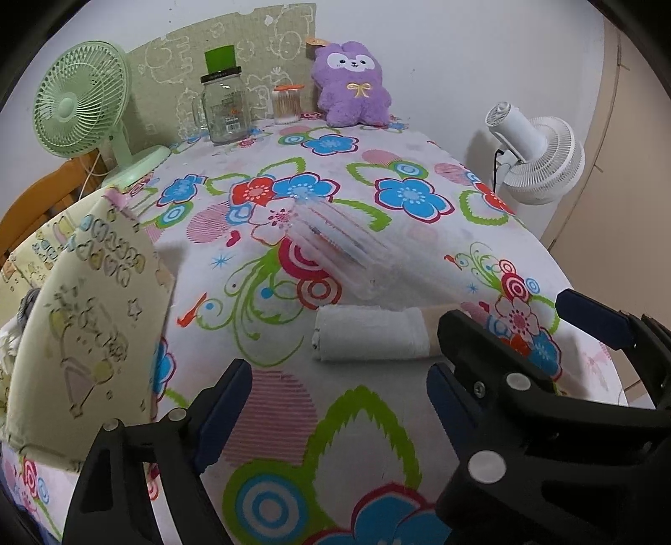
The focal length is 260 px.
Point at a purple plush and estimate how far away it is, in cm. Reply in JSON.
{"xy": [353, 87], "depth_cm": 34.8}
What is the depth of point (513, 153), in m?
0.47
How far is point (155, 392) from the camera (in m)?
0.13
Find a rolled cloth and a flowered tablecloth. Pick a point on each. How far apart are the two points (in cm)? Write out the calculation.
Rolled cloth: at (370, 340), depth ≈ 13.6 cm
Flowered tablecloth: at (294, 419), depth ≈ 12.2 cm
Difference in the image plane ≈ 5.7 cm
Depth difference = 13.6 - 12.2 = 1.4 cm
Total distance = sqrt(difference in the image plane^2 + depth difference^2) = sqrt(5.7^2 + 1.4^2) = 5.9 cm
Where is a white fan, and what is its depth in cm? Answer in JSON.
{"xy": [537, 163], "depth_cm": 43.8}
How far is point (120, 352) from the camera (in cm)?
9.8
